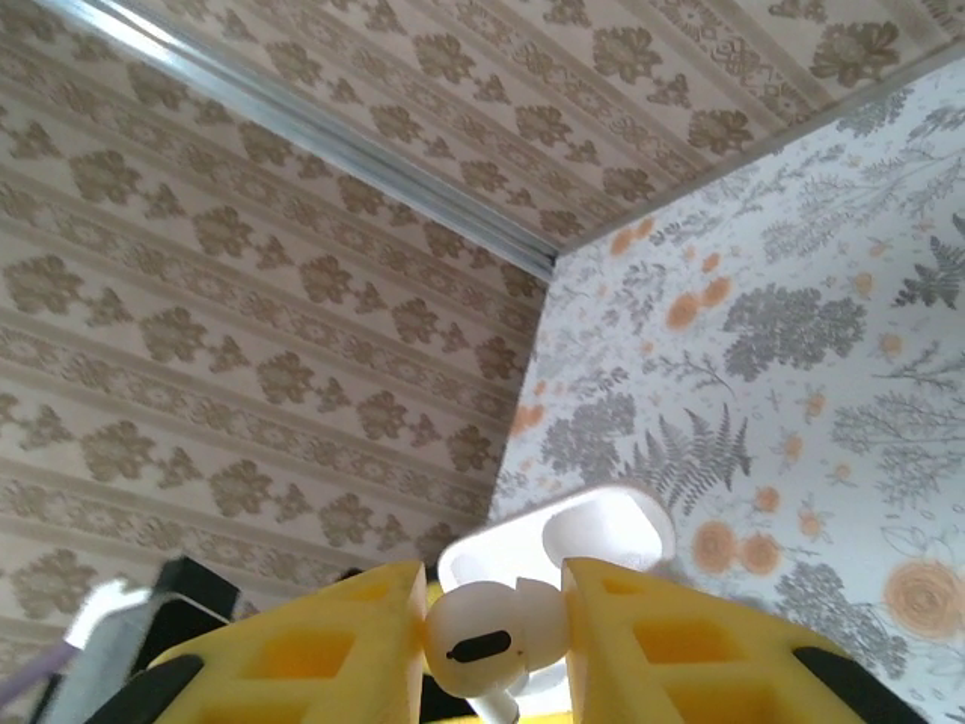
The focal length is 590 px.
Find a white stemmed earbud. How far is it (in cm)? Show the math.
Position in the image: (493, 632)
Edge pixels: (451, 693), (534, 581)
Span in pixels = √((534 − 451)² + (693 − 581)²) = 139 px
Real span ≈ 2.0 cm
Depth = focal length × real span / span in pixels = 590 × 2.0 / 139 = 8.5 cm
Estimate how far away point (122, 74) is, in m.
0.69
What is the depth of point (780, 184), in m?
0.54
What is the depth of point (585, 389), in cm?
68.2
